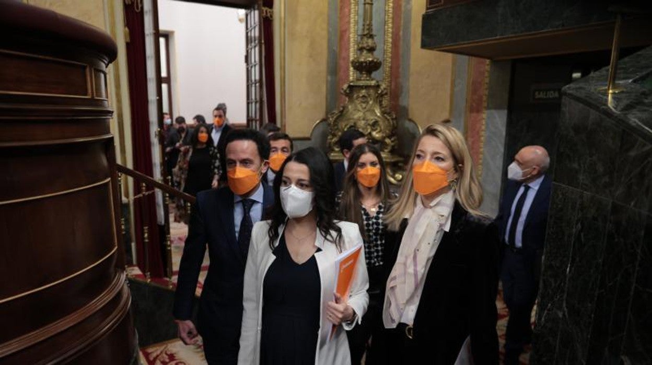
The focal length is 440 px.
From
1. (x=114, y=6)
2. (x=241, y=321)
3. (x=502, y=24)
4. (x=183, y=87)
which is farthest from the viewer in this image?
(x=183, y=87)

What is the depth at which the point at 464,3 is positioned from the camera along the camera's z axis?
362 cm

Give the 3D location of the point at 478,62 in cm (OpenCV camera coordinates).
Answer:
(164, -129, 469)

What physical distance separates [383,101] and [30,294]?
186 inches

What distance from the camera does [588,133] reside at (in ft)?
5.03

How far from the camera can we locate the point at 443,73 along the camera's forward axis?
17.1ft

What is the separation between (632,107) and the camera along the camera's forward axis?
4.58 feet

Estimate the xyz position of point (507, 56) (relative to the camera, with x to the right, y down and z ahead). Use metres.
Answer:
(1.78, -1.24, 4.27)

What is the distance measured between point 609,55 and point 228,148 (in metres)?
3.62

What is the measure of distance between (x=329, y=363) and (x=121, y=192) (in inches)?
156

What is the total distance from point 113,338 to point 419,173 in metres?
1.53

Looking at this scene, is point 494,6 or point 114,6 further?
point 114,6

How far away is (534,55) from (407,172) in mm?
2781

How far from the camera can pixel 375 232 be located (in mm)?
2473

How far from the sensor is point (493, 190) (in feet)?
15.3

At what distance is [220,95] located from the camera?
11.6 metres

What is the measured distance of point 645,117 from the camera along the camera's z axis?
4.33 ft

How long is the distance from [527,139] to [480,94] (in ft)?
2.26

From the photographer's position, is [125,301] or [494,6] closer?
[125,301]

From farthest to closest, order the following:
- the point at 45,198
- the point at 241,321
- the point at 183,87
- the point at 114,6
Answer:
the point at 183,87 > the point at 114,6 > the point at 241,321 > the point at 45,198

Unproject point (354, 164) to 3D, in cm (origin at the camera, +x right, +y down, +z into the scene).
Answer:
(18, -11, 272)

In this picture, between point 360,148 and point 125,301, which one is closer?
point 125,301

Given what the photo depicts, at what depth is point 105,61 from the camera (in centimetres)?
193
